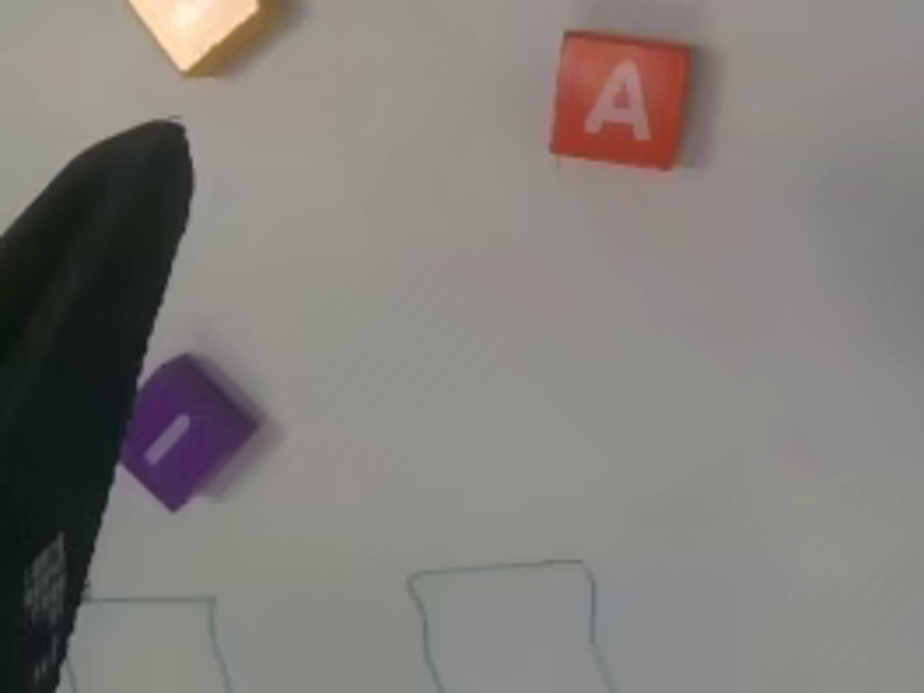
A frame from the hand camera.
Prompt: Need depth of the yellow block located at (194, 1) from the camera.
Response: 28.3 cm or so.

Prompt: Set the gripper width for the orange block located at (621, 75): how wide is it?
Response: About 3.0 cm, judging by the image.

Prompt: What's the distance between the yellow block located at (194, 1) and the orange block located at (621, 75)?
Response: About 10.8 cm, straight-line.

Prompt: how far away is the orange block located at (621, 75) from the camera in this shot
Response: About 26.8 cm.

